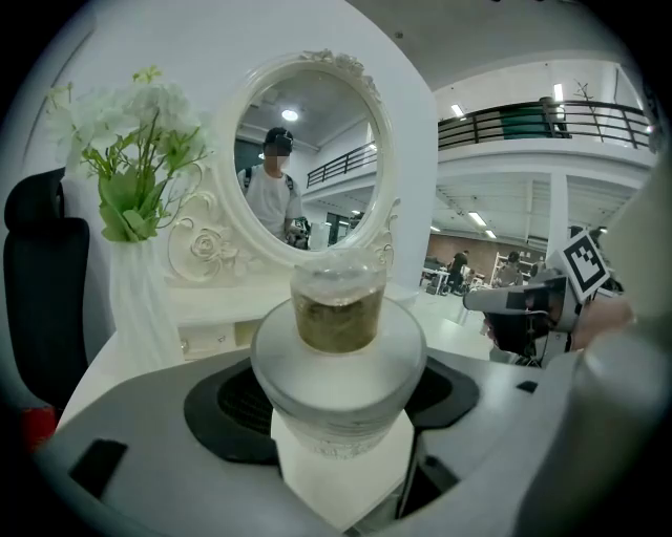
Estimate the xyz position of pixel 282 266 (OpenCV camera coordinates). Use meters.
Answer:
(-0.130, -0.004, 0.373)

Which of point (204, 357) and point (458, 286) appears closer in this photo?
point (204, 357)

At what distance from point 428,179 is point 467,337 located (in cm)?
73.7

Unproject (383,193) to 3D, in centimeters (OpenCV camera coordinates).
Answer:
(16.1, -25.6, 49.9)

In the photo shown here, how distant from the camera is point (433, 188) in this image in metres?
0.726

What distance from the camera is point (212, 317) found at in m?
0.206

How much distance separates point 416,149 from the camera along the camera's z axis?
57.2 centimetres

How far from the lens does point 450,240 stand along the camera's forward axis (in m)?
5.236

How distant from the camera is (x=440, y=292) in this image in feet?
16.779

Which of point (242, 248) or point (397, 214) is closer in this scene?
point (242, 248)

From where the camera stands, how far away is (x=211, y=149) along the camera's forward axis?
0.220 meters

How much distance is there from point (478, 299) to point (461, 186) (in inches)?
163.52

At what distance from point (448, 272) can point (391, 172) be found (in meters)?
6.147

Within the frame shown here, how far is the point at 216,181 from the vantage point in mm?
248

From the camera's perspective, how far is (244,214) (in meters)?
0.298

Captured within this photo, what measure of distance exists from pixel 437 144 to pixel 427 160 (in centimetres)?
23.1

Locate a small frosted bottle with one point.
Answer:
(336, 362)

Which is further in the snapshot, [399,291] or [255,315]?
[399,291]
